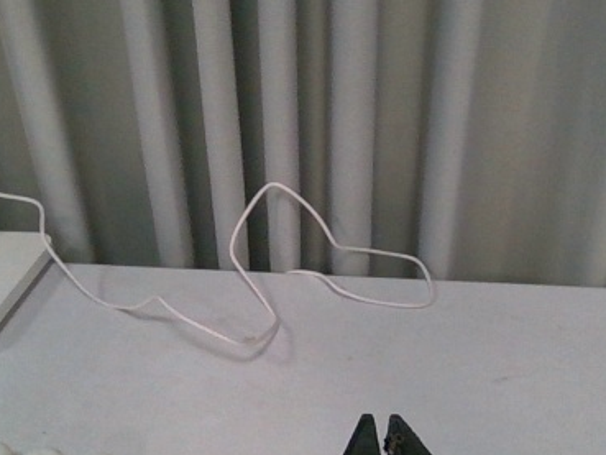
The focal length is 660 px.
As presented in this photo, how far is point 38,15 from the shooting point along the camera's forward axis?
529 mm

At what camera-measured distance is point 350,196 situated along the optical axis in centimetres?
53.5

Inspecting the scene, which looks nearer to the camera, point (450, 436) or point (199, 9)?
point (450, 436)

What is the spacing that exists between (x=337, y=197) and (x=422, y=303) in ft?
0.36

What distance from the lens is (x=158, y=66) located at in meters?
0.53

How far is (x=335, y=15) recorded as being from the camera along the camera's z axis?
1.584ft

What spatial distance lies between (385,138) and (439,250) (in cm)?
10.4

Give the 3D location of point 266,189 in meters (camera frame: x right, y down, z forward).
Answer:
(-0.030, -0.030, 0.545)

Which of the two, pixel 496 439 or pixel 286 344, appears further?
pixel 286 344

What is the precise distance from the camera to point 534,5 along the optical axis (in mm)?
487

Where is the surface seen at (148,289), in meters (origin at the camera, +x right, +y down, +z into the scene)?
(-0.127, 0.052, 0.537)

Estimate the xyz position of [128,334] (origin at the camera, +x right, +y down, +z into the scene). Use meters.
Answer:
(-0.130, 0.080, 0.484)

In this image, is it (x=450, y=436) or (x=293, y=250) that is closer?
(x=450, y=436)

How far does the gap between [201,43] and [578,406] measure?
0.37 m

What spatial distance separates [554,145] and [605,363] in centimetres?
18.5

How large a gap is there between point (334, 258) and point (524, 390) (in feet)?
0.65

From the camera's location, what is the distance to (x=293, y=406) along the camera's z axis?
1.352ft

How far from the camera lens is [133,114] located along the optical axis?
571 millimetres

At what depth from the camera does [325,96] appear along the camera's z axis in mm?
524

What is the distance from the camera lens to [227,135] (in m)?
0.54

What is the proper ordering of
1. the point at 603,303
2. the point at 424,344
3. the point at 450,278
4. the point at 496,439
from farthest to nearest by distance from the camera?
the point at 450,278
the point at 603,303
the point at 424,344
the point at 496,439

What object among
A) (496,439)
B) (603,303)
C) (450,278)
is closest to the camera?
(496,439)

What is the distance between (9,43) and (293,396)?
362mm
